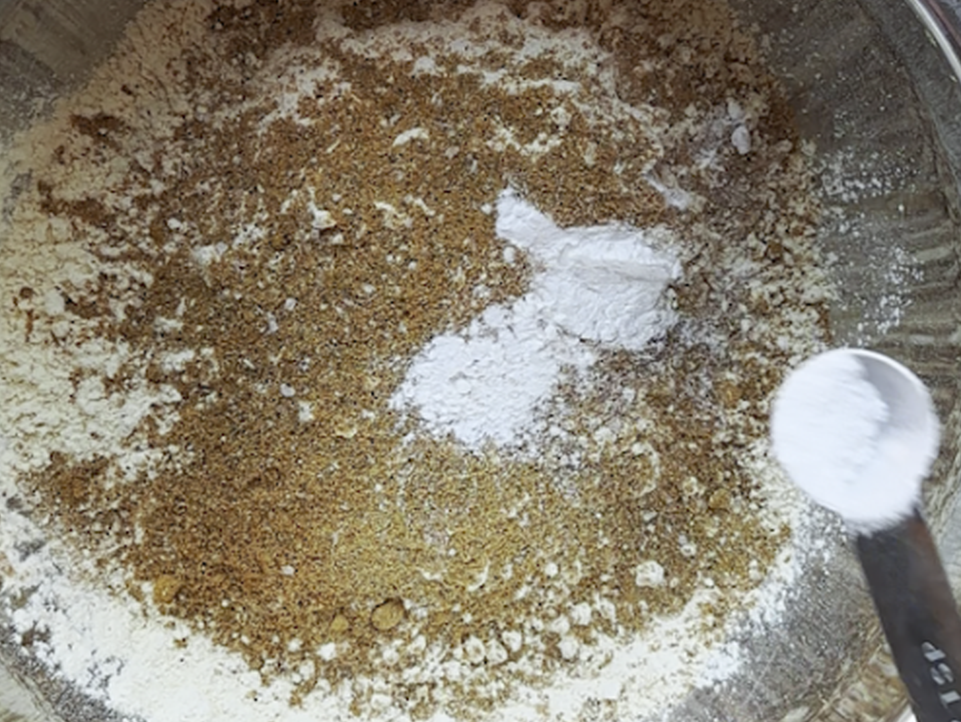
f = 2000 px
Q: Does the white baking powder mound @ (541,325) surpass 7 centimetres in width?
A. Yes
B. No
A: B.
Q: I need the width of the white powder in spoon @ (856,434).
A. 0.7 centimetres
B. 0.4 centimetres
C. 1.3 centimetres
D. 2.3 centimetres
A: D.
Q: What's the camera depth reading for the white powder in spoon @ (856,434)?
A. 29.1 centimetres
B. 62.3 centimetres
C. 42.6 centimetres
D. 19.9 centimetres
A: A.
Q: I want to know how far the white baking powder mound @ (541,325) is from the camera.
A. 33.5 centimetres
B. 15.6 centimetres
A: A.
